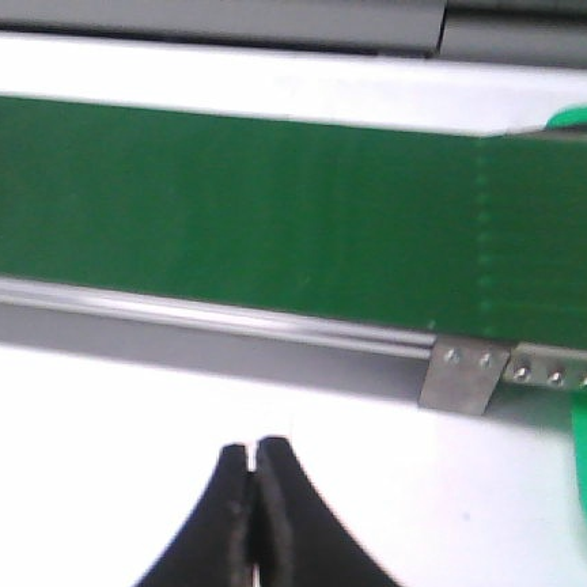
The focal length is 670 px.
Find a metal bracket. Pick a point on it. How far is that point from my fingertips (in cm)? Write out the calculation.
Where the fingertips would meet: pixel (265, 494), depth: about 11.7 cm
Metal bracket: pixel (465, 367), depth: about 32.2 cm
Forward = object depth - fingertip depth = 32.2 - 11.7 = 20.5 cm
Right of the fingertips: about 10.1 cm
Down from the fingertips: about -0.5 cm
Straight-line distance = sqrt(forward^2 + right^2 + down^2) = sqrt(20.5^2 + 10.1^2 + (-0.5)^2) = 22.9 cm
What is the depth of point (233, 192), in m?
0.37
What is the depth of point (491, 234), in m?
0.35
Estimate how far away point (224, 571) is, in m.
0.07
